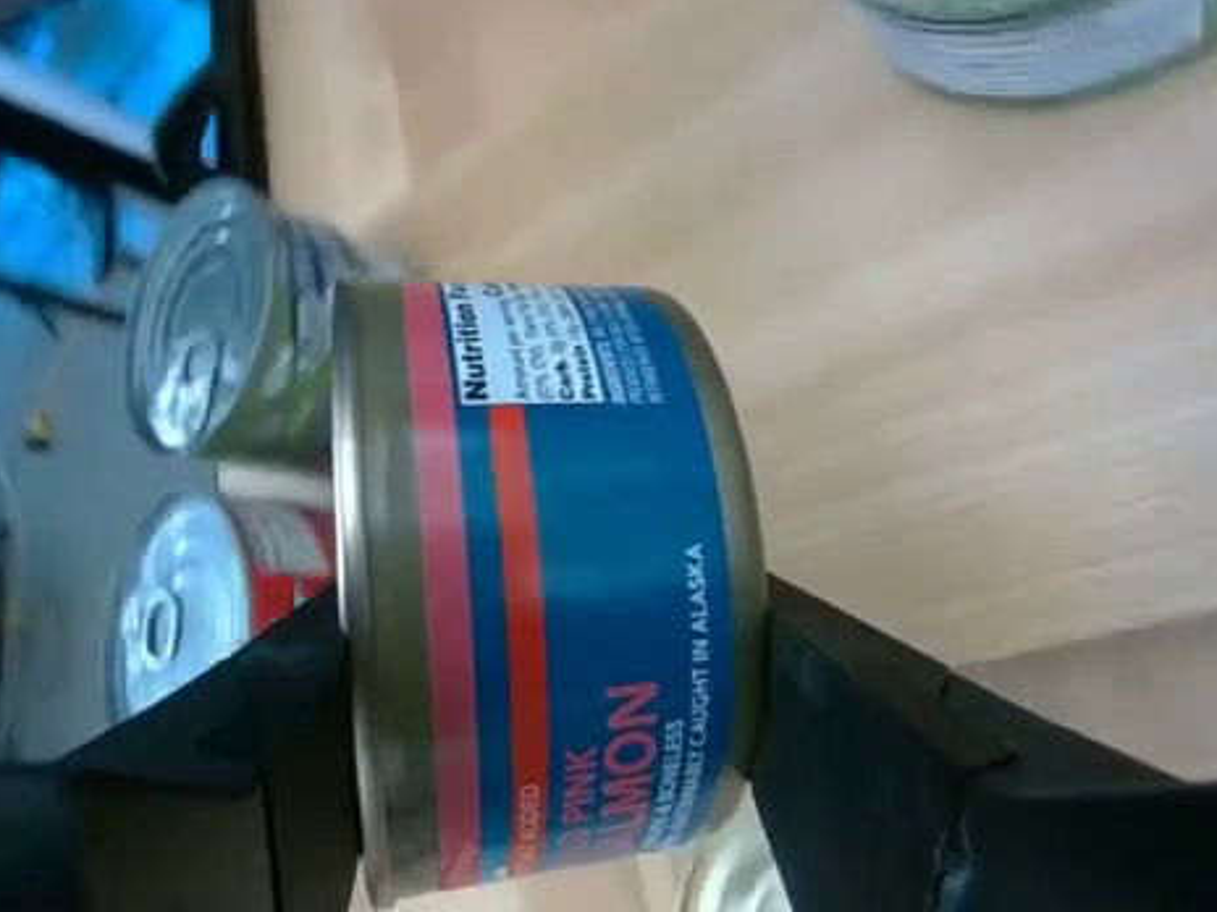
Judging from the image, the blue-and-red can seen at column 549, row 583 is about 6.8 cm long.
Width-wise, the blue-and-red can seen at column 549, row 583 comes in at 4.4 cm.
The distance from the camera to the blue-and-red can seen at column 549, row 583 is 8.5 cm.
